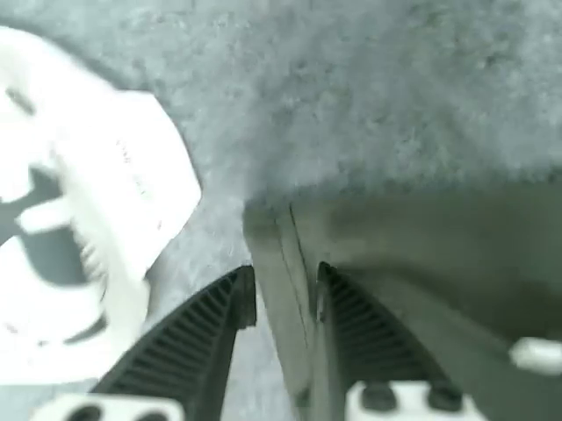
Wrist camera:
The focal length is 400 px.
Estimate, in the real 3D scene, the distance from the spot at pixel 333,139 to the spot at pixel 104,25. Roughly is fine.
9 centimeters.
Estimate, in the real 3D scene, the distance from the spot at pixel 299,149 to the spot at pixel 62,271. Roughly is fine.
9 centimeters.
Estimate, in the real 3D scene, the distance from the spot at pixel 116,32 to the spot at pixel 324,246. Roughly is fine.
10 centimeters.
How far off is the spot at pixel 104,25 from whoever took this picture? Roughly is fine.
13 centimeters.
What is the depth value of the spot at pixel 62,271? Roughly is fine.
13 centimeters.
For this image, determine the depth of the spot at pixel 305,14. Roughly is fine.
13 centimeters.
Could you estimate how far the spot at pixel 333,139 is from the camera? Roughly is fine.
14 centimeters.
